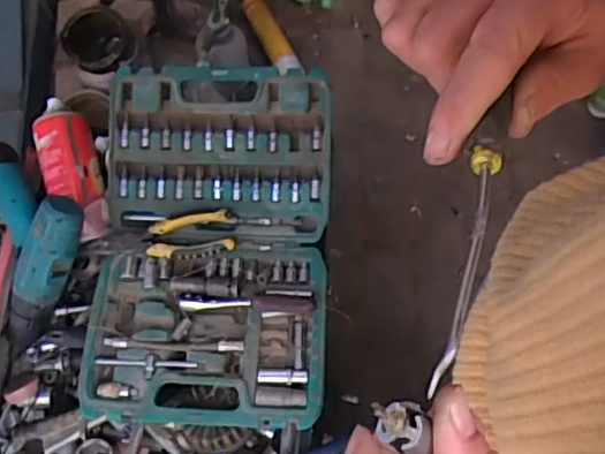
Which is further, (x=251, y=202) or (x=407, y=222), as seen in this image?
(x=407, y=222)

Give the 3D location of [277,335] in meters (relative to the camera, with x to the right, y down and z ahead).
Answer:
(-0.026, 0.113, 0.671)

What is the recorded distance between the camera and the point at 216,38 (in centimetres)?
132.8

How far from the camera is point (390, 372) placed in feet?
4.419

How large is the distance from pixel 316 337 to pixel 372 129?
1.044 m

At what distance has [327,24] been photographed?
5.492 ft

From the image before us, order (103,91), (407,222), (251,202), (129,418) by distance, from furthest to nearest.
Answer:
(407,222), (103,91), (251,202), (129,418)

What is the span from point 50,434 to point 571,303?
535 mm

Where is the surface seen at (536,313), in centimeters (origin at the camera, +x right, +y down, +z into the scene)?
(12.8, 4.8, 35.4)

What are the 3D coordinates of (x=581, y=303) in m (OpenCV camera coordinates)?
(0.133, 0.036, 0.306)

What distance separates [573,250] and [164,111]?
494 mm

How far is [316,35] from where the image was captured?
165.3 cm

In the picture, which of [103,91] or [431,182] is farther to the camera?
[431,182]

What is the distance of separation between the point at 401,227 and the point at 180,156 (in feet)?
2.917

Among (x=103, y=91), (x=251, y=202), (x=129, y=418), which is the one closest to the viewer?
(x=129, y=418)

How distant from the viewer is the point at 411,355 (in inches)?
53.80

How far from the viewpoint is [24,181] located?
0.706 meters

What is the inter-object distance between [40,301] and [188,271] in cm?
15.5

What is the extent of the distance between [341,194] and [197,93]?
2.930 ft

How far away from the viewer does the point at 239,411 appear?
63.4 cm

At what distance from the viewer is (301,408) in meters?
0.630

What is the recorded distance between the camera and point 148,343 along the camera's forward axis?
668 mm

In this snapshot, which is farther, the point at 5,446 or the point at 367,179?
the point at 367,179
